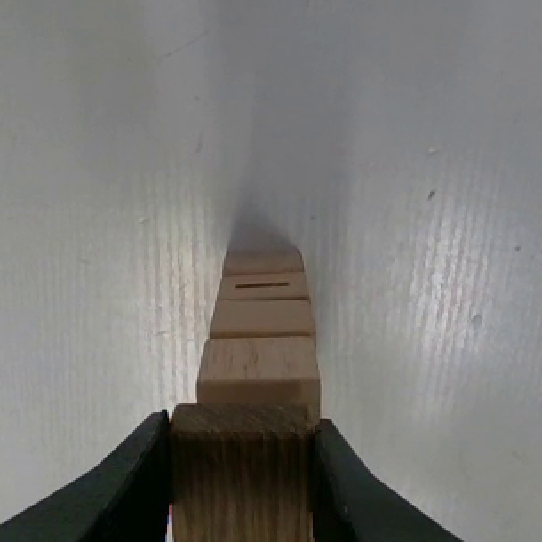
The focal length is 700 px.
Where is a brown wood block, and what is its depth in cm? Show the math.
Pixel: (239, 262)
Endpoints: (224, 264), (300, 259)
Apparent size = sqrt((300 - 224)**2 + (264 - 259)**2) = 76 px
Physical size ~ 2.9 cm
Distance = focal length * physical size / apparent size = 700 * 2.9 / 76 = 26.7 cm
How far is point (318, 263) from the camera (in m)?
0.28
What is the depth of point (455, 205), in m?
0.27
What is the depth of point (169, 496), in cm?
13.8
